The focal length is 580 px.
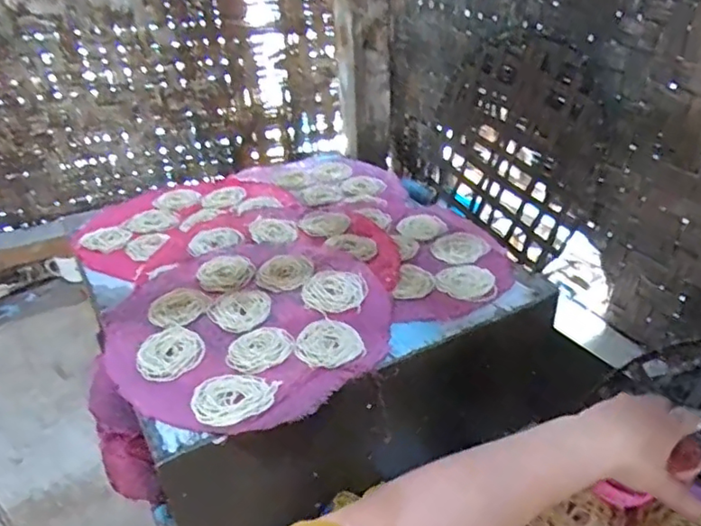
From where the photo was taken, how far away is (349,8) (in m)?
1.201

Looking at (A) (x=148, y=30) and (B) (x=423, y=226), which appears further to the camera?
(A) (x=148, y=30)

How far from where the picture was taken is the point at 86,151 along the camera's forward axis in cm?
115.7

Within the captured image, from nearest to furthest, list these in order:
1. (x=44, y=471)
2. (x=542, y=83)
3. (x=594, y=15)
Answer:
(x=594, y=15) < (x=542, y=83) < (x=44, y=471)

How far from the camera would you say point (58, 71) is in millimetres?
1072

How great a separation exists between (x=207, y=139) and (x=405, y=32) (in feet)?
1.504

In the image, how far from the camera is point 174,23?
3.711ft

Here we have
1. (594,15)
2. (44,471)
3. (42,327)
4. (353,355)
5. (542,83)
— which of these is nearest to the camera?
(353,355)

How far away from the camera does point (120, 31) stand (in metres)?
1.090

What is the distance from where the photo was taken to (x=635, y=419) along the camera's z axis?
0.426m

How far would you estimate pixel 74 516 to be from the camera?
130.6 cm

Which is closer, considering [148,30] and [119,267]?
[119,267]

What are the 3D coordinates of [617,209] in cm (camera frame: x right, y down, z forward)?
(39.0, -7.7, 87.1)

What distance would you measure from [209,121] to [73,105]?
0.853 feet

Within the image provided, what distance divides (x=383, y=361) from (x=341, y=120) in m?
0.838

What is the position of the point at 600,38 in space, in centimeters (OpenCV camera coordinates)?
(33.3, -29.9, 80.6)

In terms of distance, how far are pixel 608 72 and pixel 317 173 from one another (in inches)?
19.60

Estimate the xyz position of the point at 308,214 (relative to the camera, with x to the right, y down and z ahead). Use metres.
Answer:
(-0.067, -0.077, 0.933)

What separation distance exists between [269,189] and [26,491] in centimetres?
87.0

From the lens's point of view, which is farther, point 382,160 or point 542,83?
point 382,160

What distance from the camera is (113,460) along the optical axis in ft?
2.658

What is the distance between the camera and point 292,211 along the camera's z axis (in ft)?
3.108

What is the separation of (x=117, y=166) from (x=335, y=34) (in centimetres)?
53.1
